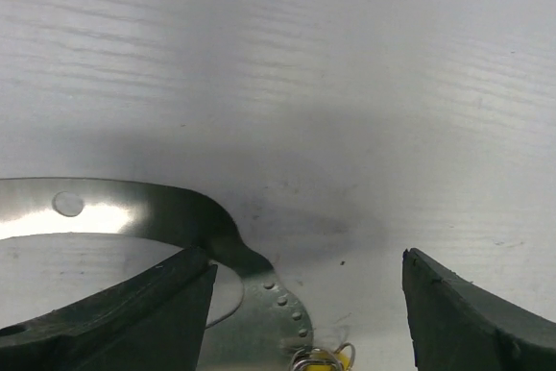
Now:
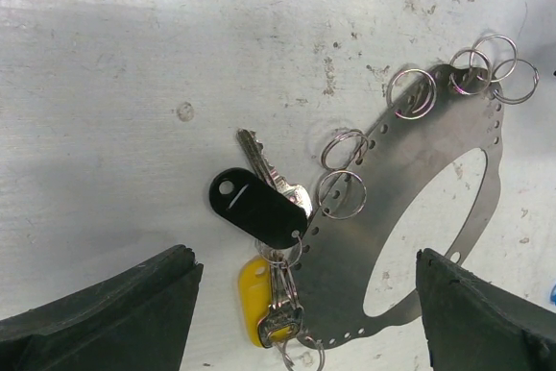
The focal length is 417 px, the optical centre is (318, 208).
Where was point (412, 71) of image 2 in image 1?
out of view
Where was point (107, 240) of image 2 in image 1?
out of view
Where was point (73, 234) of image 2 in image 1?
out of view
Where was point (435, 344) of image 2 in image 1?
on the gripper
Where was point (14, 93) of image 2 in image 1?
out of view
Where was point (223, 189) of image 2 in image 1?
out of view
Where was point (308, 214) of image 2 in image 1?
out of view
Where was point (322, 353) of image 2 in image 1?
out of view
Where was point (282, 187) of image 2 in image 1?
out of view
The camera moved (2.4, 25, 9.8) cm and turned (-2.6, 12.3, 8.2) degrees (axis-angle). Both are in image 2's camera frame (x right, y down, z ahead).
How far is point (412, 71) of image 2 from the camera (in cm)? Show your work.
Match in image 1: out of view, so can't triangulate
Depth by eye ≈ 19.5 cm
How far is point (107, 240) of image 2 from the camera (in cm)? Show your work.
Match in image 1: out of view, so can't triangulate
Depth by eye ≈ 15.4 cm
